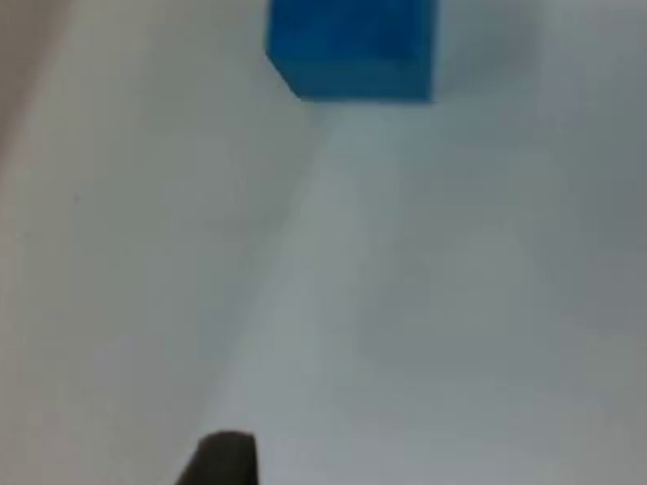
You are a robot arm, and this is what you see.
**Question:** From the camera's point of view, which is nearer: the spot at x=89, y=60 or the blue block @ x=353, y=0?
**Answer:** the blue block @ x=353, y=0

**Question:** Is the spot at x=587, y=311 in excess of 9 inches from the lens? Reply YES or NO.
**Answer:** YES

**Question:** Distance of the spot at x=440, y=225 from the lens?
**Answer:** 32 centimetres

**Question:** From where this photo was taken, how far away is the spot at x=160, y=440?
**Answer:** 33 centimetres

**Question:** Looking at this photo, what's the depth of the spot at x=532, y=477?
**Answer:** 30 centimetres

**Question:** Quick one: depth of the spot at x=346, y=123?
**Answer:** 33 centimetres

